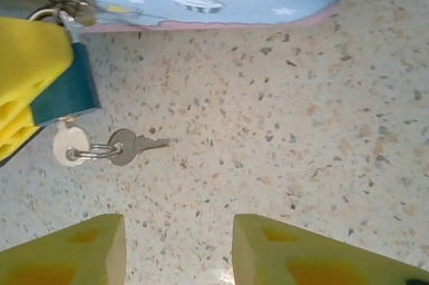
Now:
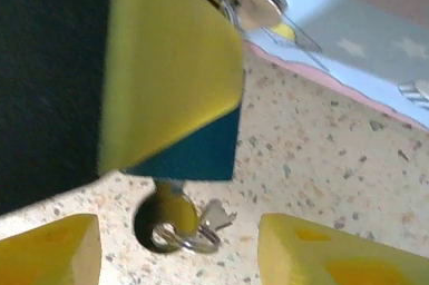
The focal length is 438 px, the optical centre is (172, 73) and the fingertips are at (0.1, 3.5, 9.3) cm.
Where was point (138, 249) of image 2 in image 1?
[158, 212]
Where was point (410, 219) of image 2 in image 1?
[314, 111]
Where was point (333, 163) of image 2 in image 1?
[249, 92]
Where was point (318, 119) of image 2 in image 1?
[228, 65]
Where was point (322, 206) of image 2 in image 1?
[253, 128]
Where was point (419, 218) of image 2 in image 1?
[320, 107]
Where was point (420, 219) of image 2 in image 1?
[321, 107]
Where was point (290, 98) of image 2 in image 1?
[207, 59]
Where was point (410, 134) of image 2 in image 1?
[290, 45]
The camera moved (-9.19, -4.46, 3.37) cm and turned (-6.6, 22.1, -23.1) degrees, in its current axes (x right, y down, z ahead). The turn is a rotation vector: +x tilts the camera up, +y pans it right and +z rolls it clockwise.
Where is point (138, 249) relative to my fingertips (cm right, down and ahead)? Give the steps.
Match in image 1: (158, 212)
Lens distortion: small
Corrected for the turn = (158, 212) rotated by (6.6, -22.1, 23.1) degrees = (-65, 118)
Disparity in x = -65 - 138 = -203 px
Pixels from centre = -65 - 172 = -237 px
Depth = (focal length * move right - pixels from centre * move ahead) / disparity = (438 * (-9.19) - (-237) * 3.37) / (-203) = (-4025.22 - (-798.69)) / (-203) = -3226.53 / (-203) = 15.9 cm
Right of the camera = (x - centre x) * depth / focal length = (138 - 172) * 15.9 / 438 = -1.2 cm
Down from the camera = (y - centre y) * depth / focal length = (249 - 73) * 15.9 / 438 = 6.4 cm
Offset = (right, down, depth) - fingertips = (-1.2, 6.4, 15.9) - (0.1, 3.5, 9.3) = (-1.3, 2.9, 6.6) cm
If I closed now, would that point be between the fingertips? no
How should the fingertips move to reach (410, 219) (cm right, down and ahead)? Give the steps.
Match in image 1: (314, 111)
Lens distortion: small
Corrected for the turn = (314, 111) rotated by (6.6, -22.1, 23.1) degrees = (129, 78)
Disparity in x = 129 - 410 = -281 px
Pixels from centre = 129 - 172 = -43 px
Depth = (focal length * move right - pixels from centre * move ahead) / disparity = (438 * (-9.19) - (-43) * 3.37) / (-281) = (-4025.22 - (-144.91)) / (-281) = -3880.31 / (-281) = 13.8 cm
Right of the camera = (x - centre x) * depth / focal length = (410 - 172) * 13.8 / 438 = 7.5 cm
Down from the camera = (y - centre y) * depth / focal length = (219 - 73) * 13.8 / 438 = 4.6 cm
Offset = (right, down, depth) - fingertips = (7.5, 4.6, 13.8) - (0.1, 3.5, 9.3) = (7.4, 1.1, 4.5) cm
If I closed now, would that point be between the fingertips? no
